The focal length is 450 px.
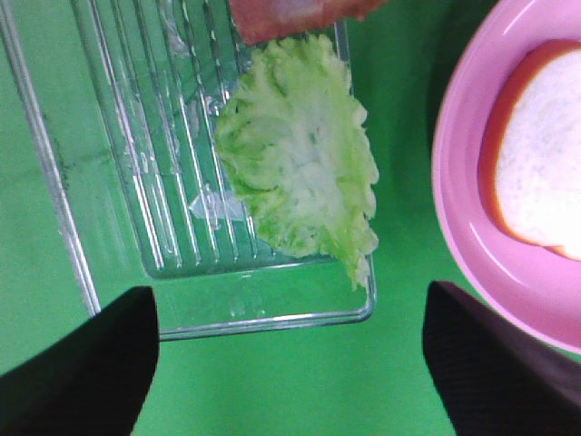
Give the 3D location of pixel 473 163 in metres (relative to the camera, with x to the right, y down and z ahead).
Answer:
(0.088, -0.017, 0.215)

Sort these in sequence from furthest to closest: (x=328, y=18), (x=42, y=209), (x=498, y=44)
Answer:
(x=42, y=209) > (x=498, y=44) > (x=328, y=18)

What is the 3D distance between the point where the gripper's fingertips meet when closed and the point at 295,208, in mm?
115

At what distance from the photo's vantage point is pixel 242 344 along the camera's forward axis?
26.6cm

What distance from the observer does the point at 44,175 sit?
0.243 metres

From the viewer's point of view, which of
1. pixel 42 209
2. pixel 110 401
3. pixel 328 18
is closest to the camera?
pixel 110 401

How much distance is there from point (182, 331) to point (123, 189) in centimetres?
8.4

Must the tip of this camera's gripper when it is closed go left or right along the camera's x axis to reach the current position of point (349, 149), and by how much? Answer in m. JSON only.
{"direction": "right", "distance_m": 0.023}

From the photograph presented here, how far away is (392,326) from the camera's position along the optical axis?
255 millimetres

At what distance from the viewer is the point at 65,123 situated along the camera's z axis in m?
0.234

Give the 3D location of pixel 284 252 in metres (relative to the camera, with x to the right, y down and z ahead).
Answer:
(-0.002, 0.029, 0.243)

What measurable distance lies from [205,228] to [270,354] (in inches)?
3.41

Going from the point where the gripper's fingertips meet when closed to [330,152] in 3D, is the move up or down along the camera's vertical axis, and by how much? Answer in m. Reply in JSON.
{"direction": "up", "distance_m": 0.052}

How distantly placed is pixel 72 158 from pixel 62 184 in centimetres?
1.6

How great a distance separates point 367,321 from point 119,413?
179 mm

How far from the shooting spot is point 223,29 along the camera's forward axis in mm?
216

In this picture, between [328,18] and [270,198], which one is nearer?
[328,18]

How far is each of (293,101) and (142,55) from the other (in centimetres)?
7.9

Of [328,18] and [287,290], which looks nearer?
[328,18]

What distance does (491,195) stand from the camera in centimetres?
20.9

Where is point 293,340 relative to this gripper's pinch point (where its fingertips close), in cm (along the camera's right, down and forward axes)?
(0.3, 5.1, 14.2)

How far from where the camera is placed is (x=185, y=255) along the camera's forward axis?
25.1cm

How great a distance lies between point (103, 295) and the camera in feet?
0.861

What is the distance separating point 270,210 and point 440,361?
13.7cm

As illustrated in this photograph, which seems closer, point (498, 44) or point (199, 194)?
point (498, 44)

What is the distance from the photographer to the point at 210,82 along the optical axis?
0.730 ft

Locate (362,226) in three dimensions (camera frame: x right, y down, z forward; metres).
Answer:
(0.028, 0.011, 0.167)
